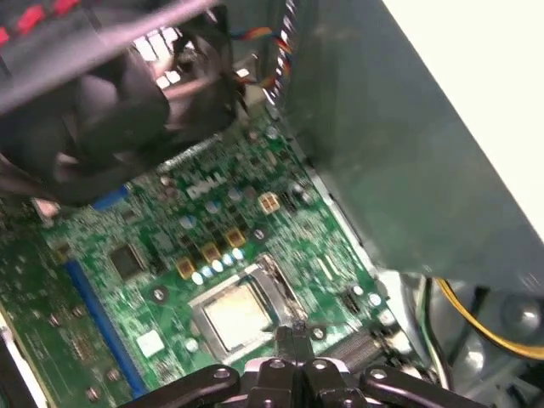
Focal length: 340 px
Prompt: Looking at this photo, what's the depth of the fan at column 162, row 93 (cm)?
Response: ~12.9cm

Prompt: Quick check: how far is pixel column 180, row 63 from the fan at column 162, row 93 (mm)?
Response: ~38mm

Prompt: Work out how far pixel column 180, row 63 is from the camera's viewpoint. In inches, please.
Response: ~6.2in

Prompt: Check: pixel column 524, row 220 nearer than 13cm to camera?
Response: yep

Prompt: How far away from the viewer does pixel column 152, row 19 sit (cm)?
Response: ~8.8cm

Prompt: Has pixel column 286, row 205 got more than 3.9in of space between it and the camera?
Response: yep

